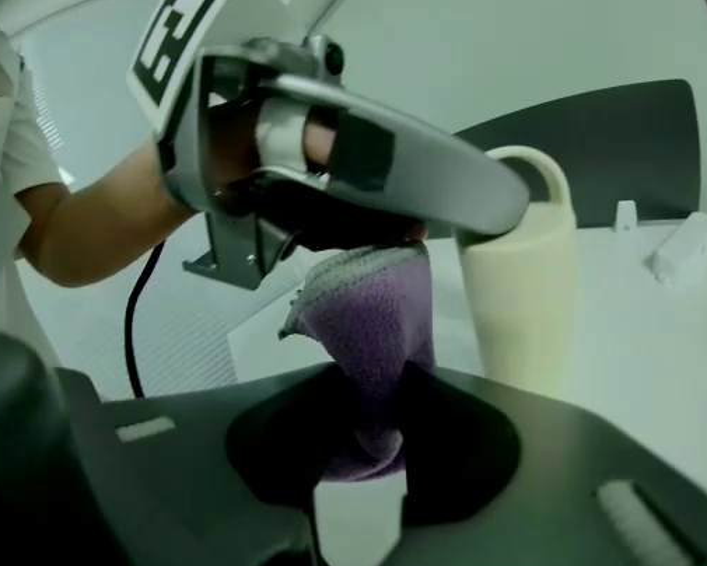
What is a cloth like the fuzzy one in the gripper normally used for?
Wiping and cleaning surfaces
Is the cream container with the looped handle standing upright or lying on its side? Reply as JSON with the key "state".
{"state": "upright"}
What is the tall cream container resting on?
The cream container is resting on the white table.
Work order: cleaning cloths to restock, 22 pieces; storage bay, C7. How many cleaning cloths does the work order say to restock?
The work order says to restock 22 pieces.
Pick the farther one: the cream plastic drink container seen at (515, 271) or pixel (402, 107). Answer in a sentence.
Pixel (402, 107), it's more distant.
